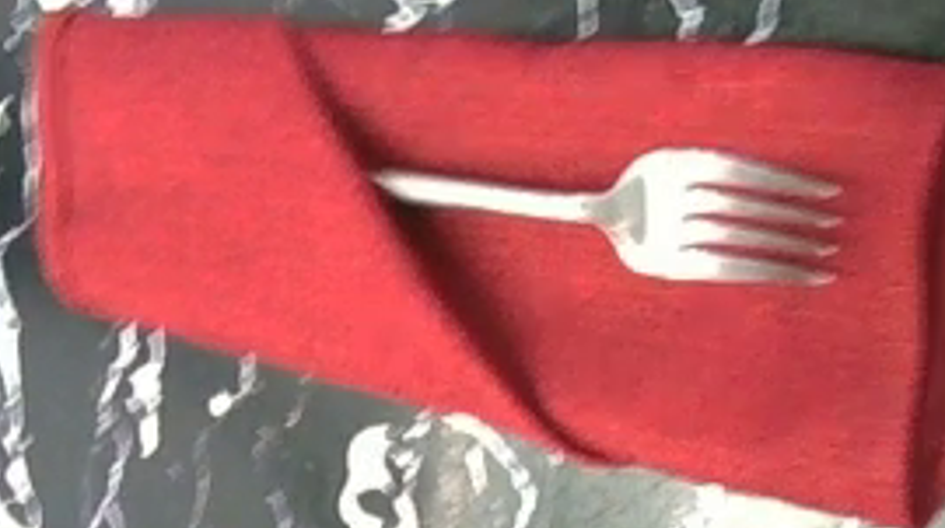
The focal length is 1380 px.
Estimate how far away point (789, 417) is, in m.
0.277
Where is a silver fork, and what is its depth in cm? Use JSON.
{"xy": [691, 215], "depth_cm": 28.9}
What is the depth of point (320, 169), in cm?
32.6
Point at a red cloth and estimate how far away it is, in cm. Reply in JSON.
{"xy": [215, 215], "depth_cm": 34.8}
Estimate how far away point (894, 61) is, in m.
0.264
